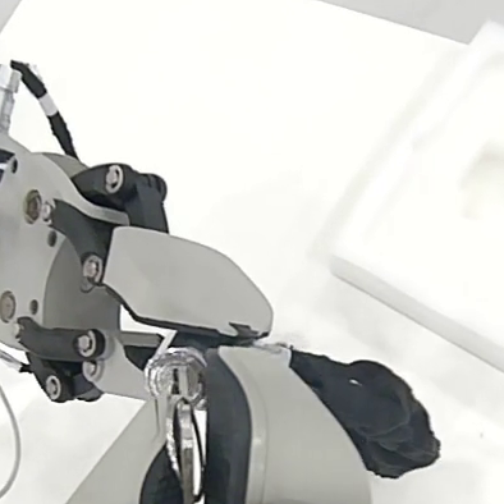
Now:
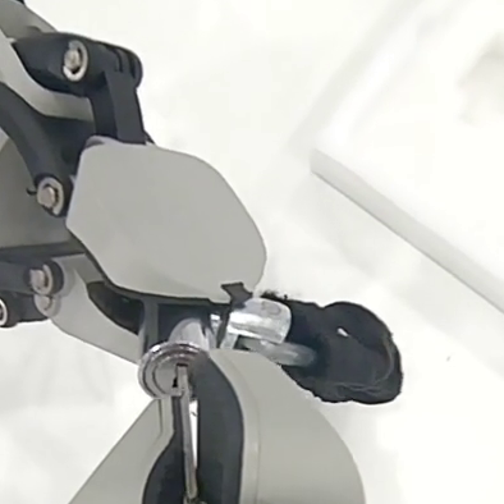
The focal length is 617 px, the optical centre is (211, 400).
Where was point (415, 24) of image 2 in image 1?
[412, 139]
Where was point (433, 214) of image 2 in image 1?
[447, 301]
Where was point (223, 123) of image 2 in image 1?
[251, 239]
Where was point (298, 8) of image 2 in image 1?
[310, 136]
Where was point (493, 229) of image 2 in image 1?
out of view
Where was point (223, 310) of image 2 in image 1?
moved
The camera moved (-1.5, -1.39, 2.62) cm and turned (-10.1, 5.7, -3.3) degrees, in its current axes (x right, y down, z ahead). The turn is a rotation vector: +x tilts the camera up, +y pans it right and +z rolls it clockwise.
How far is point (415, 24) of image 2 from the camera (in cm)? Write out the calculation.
Same point in image 1: (412, 139)
Lens distortion: too large to triangulate
Estimated depth ≈ 37.7 cm
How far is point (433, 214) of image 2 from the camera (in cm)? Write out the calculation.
Same point in image 1: (447, 301)
Lens distortion: small
Without the rotation = (447, 301) rotated by (10.1, -5.7, 3.3) degrees = (396, 203)
Parallax in x = 396 - 433 = -37 px
Pixels from centre = 396 - 211 = 185 px
Depth = (focal length * move right - pixels from centre * move ahead) / parallax = (617 * (-1.5) - 185 * 2.62) / (-37) = (-925.5 - 484.7) / (-37) = -1410.2 / (-37) = 38.1 cm
